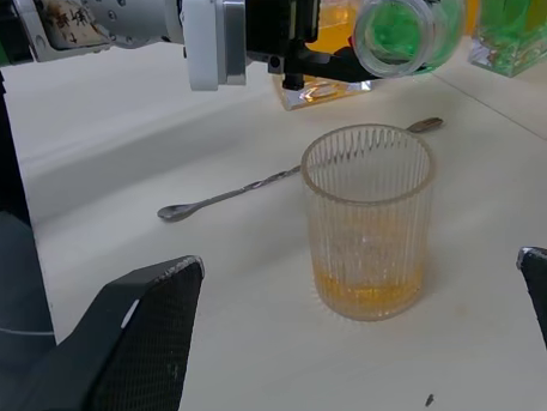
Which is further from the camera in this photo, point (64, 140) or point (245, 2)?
point (64, 140)

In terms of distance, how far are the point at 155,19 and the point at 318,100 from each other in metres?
0.199

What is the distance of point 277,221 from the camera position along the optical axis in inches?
13.55

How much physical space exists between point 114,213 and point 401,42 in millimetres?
241

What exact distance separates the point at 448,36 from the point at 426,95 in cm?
17.0

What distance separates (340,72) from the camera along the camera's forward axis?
1.010 feet

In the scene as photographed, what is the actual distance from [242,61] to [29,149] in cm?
27.9

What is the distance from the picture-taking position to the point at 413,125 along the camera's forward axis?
1.364 feet

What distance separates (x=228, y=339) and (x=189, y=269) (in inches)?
7.44

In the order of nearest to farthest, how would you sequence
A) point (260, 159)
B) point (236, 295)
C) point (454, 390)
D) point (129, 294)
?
point (129, 294), point (454, 390), point (236, 295), point (260, 159)

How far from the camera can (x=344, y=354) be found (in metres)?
0.258

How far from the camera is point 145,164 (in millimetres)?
415

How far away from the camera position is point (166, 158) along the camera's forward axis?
0.419m

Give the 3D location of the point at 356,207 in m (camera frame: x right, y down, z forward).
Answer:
(0.040, 0.001, 0.227)

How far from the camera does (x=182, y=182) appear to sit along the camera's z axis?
0.391 meters

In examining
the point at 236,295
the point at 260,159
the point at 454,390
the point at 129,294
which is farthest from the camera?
the point at 260,159

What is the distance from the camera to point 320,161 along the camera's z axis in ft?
0.836

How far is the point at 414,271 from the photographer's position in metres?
0.261

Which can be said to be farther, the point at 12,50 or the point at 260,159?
the point at 260,159

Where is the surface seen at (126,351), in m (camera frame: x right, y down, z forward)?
(-0.021, 0.021, 0.067)

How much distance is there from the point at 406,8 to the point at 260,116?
0.214 meters

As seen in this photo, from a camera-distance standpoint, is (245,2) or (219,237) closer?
(245,2)

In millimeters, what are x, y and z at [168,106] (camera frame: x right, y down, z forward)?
(-104, -99, 488)
